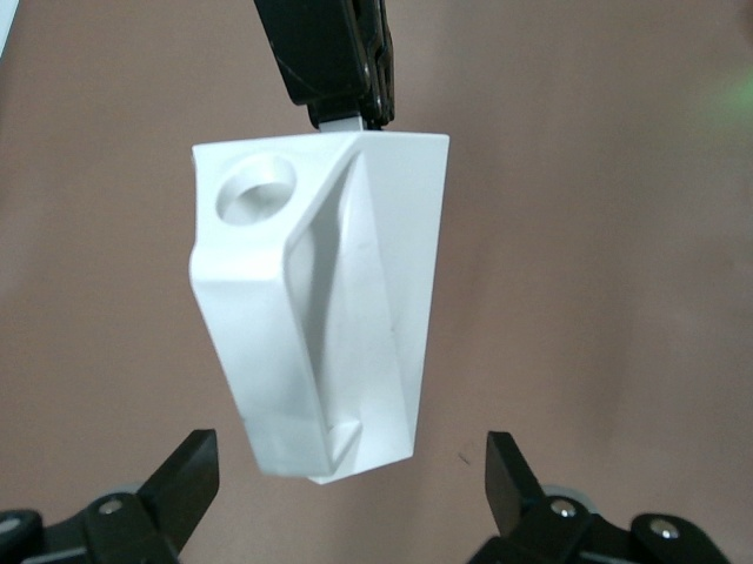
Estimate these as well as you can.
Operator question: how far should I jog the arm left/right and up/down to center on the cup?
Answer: Left by 1 millimetre, up by 65 millimetres
